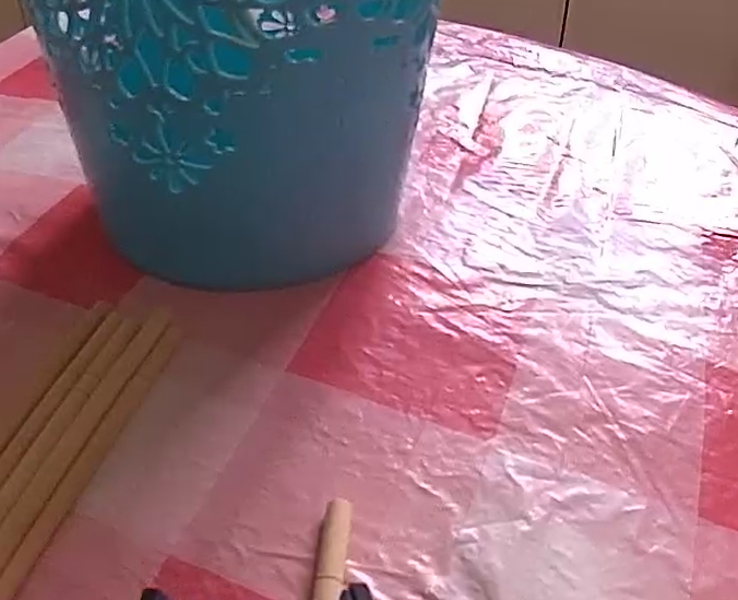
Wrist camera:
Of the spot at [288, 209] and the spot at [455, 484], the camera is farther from the spot at [288, 209].
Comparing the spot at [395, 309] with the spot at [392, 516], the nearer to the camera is the spot at [392, 516].
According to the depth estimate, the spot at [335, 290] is 19.0 cm from the camera.
